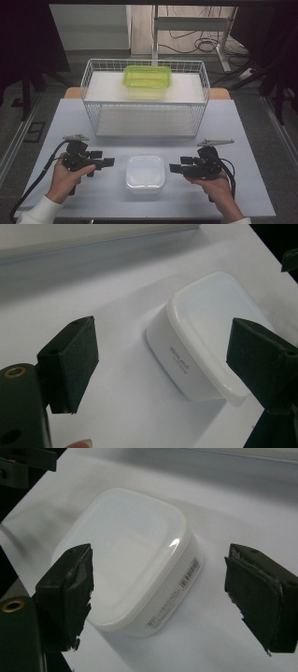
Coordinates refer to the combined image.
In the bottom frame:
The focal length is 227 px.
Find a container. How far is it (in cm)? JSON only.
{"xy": [133, 551], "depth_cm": 18.0}
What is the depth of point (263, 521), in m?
0.20
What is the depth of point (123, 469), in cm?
35.8
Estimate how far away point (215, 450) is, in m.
0.27
